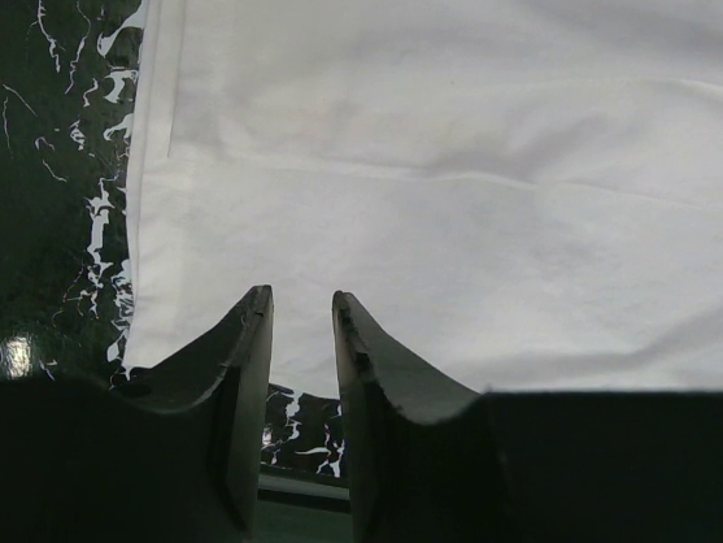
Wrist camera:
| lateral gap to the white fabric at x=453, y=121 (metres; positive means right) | 0.063 |
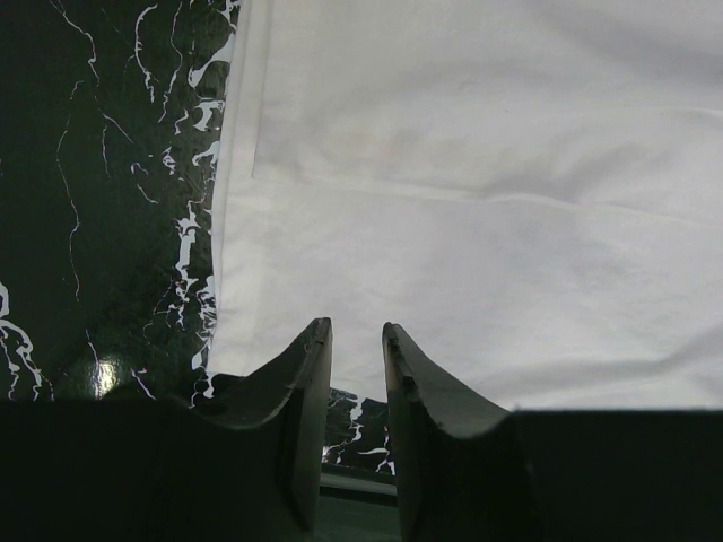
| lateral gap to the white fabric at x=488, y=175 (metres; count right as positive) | 0.063 |
